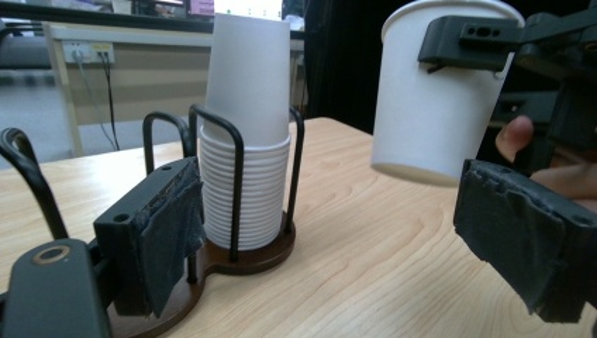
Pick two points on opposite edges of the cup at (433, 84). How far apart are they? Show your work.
True span ≈ 6.4 cm
Edge pixels: (381, 67), (493, 105)
Span in the image = √((493 − 381)² + (105 − 67)²) = 118 px
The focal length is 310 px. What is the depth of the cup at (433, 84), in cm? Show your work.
Distance from the camera = focal length × true span ÷ span in the image = 310 × 6.4 ÷ 118 = 16.8 cm
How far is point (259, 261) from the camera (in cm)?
25.9
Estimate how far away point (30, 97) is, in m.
2.484
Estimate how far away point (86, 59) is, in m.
1.228
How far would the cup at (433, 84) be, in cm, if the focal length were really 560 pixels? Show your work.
Distance from the camera = focal length × true span ÷ span in the image = 560 × 6.4 ÷ 118 = 30.4 cm
